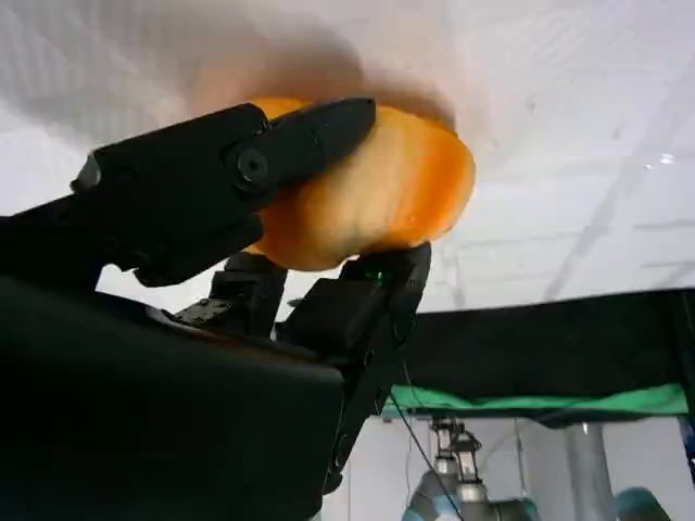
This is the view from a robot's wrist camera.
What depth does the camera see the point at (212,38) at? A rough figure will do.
0.12m.

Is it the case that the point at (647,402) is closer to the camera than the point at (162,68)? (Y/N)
N.

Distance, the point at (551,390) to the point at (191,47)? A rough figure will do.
0.77m.

